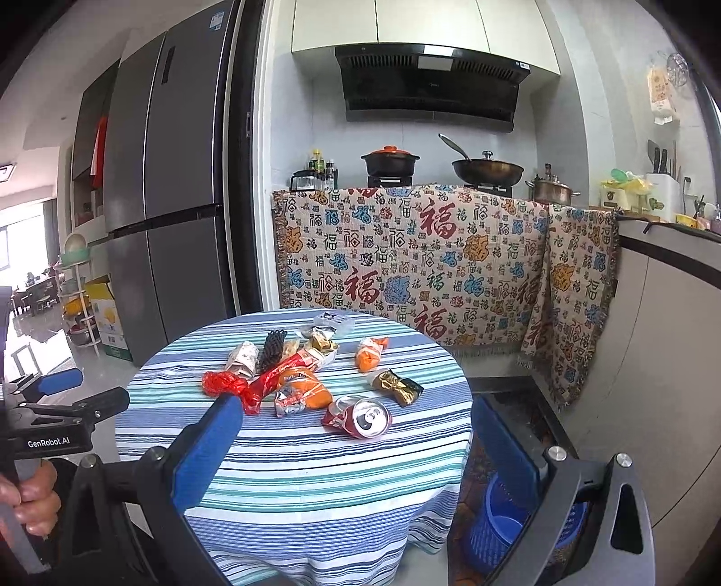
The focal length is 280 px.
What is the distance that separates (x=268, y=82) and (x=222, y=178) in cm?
40.3

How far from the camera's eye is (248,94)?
71.8cm

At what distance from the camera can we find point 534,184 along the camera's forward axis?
0.934 m

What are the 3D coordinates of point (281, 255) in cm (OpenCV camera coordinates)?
(-26.5, -19.6, 95.2)

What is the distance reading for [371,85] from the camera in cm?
103.4

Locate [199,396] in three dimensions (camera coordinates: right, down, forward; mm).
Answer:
(-261, 144, 397)

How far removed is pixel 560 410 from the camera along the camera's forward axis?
0.697 m

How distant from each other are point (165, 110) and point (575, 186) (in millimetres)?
1713

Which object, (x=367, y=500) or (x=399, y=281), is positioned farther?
(x=399, y=281)

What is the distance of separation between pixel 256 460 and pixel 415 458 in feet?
0.648

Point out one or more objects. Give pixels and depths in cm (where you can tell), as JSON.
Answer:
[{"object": "crushed red can", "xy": [361, 417], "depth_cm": 34.5}, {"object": "red plastic bag", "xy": [225, 383], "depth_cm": 39.6}, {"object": "small orange packet", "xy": [370, 354], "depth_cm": 51.9}, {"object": "orange wrapper", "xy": [300, 390], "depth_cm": 39.6}, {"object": "blue mesh bin", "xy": [509, 528]}, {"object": "round striped table", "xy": [316, 478], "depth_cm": 27.4}]

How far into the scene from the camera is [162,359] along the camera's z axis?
49.5 cm

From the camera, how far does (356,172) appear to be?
135.3cm

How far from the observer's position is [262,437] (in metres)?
0.332

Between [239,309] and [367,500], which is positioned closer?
[367,500]

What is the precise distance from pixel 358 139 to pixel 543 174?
101.3cm

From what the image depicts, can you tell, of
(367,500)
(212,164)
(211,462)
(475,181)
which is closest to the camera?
(211,462)

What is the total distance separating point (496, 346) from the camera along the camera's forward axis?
945 mm
